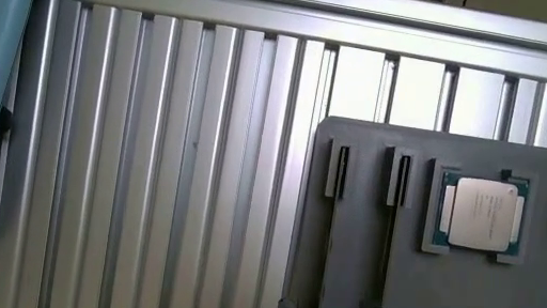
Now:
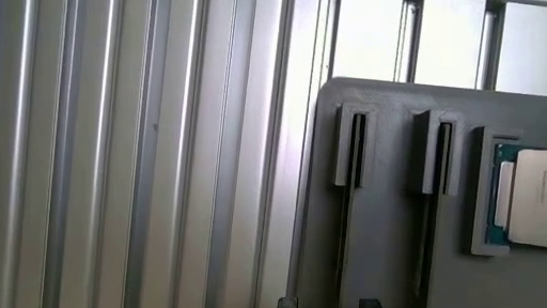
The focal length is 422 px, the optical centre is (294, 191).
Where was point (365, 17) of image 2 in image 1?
[355, 72]
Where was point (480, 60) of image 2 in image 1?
[439, 108]
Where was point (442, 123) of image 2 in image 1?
[403, 156]
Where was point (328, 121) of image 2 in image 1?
[323, 148]
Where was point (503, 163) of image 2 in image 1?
[448, 186]
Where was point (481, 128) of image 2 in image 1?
[433, 160]
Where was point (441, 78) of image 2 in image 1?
[409, 120]
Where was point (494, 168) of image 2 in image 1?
[441, 189]
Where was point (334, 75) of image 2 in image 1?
[330, 113]
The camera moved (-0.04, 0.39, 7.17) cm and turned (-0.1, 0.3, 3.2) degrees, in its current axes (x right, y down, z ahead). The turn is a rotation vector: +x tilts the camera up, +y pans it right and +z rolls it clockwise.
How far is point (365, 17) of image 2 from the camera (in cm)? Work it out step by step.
In image 1: (355, 72)
Lens distortion: small
With the camera's turn undone = (355, 72) rotated by (0.1, -0.3, -3.2) degrees = (346, 68)
Shift in y = 68 - 17 = 51 px
Pixels from centre = 68 - 191 = -123 px
Depth = (focal length · move down - pixels from centre · move ahead) / shift = (422 · 0.39 - (-123) · 7.17) / 51 = (164.58 - (-881.91)) / 51 = 1046.49 / 51 = 20.5 cm
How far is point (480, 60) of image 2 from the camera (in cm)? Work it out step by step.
In image 1: (439, 108)
Lens distortion: small
With the camera's turn undone = (439, 108) rotated by (0.1, -0.3, -3.2) degrees = (432, 99)
Shift in x = 432 - 480 = -48 px
Pixels from centre = 432 - 294 = 138 px
Depth = (focal length · move right - pixels from centre · move ahead) / shift = (422 · (-0.04) - 138 · 7.17) / (-48) = (-16.88 - 989.46) / (-48) = -1006.34 / (-48) = 21.0 cm
